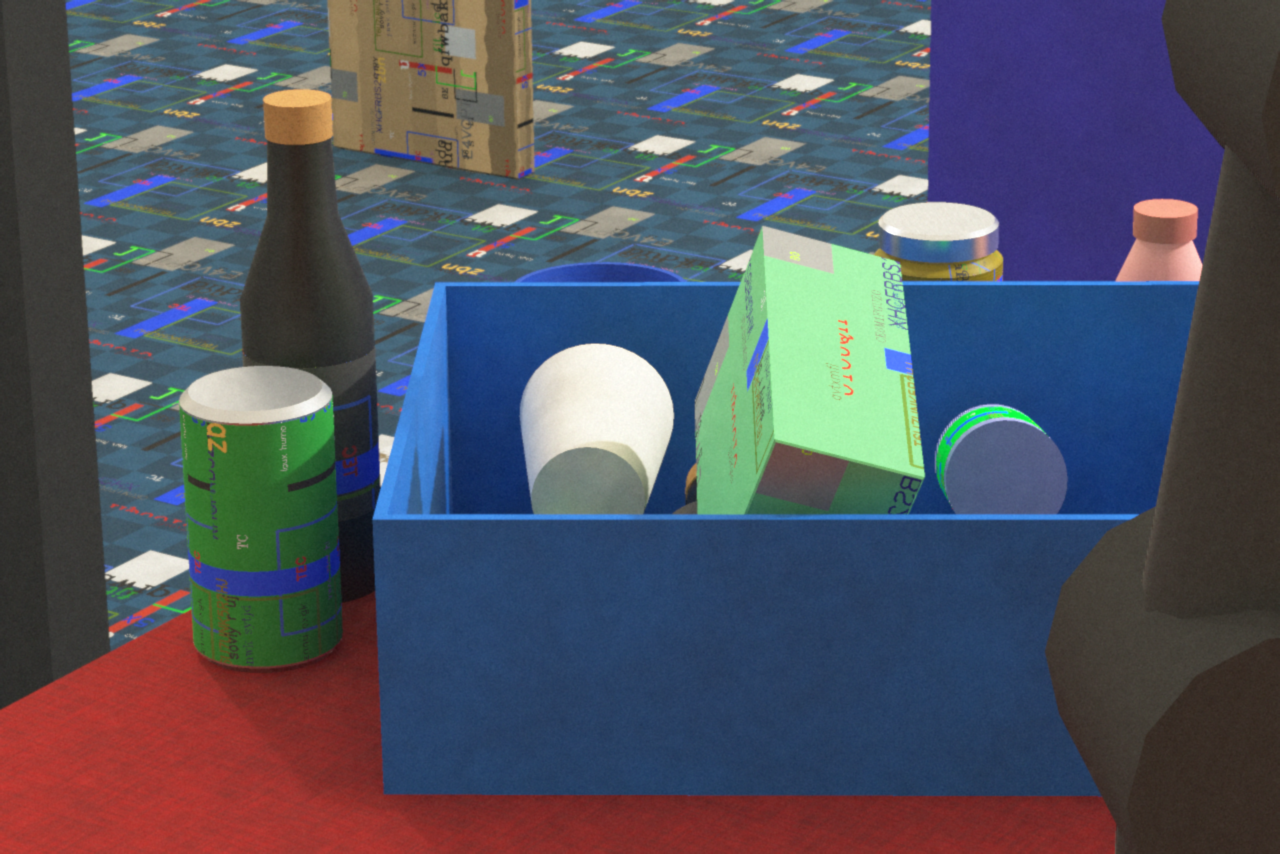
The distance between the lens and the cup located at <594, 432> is 1.58 meters.
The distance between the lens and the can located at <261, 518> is 1.53 meters.
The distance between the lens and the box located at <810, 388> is 1.43 meters.
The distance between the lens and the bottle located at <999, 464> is 1.54 meters.
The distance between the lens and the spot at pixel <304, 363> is 1.58 meters.
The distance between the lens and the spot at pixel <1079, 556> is 1.40 meters.
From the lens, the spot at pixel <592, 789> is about 1.44 meters away.
